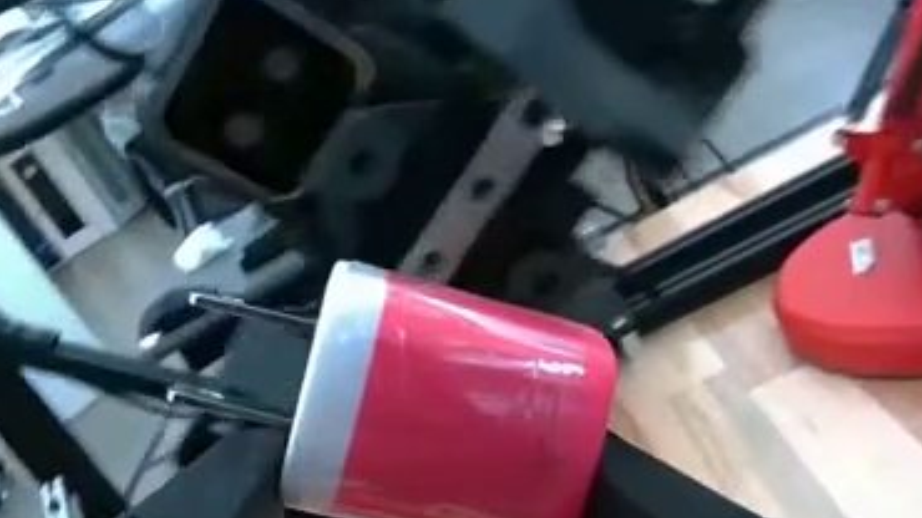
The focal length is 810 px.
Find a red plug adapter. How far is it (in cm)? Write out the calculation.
Pixel: (457, 434)
Edge pixels: (302, 379), (601, 454)
Apparent span = √((601 - 302)² + (454 - 379)²) = 308 px
Real span ≈ 3.4 cm
Depth = focal length × real span / apparent span = 810 × 3.4 / 308 = 8.9 cm
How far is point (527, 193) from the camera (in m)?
0.193
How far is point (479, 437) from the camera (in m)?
0.087
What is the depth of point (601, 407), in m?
0.091
